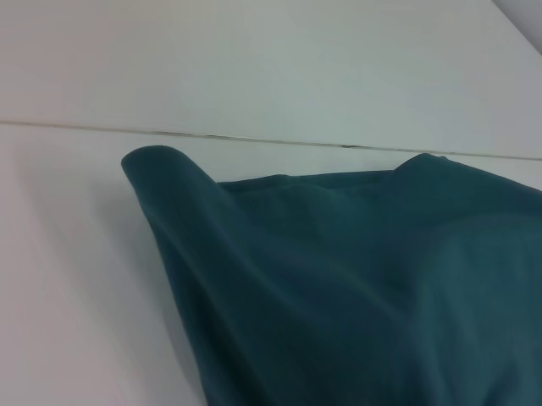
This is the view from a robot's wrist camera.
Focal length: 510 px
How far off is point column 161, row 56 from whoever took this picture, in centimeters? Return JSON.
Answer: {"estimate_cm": 34.6}
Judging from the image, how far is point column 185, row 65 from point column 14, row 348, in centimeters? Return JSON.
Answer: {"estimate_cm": 22.0}
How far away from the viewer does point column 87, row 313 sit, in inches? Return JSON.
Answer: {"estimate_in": 8.5}
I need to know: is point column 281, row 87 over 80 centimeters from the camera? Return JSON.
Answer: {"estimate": false}
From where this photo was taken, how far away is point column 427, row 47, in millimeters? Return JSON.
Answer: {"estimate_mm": 562}
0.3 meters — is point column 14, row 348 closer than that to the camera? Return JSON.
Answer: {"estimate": true}
